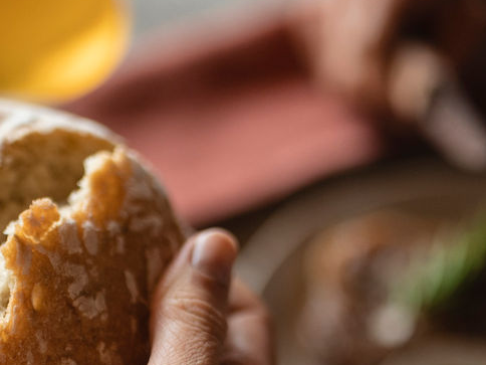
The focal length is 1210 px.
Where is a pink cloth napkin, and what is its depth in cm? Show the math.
Pixel: (230, 115)
Edges: (71, 103), (382, 146)
Apparent size = sqrt((382 - 71)^2 + (146 - 103)^2) = 314 px
True size ≈ 16.9 cm
Distance from the camera = focal length * true size / apparent size = 1210 * 16.9 / 314 = 65.1 cm
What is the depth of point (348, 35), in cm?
63.3
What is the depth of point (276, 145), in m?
0.644
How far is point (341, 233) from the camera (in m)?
0.608
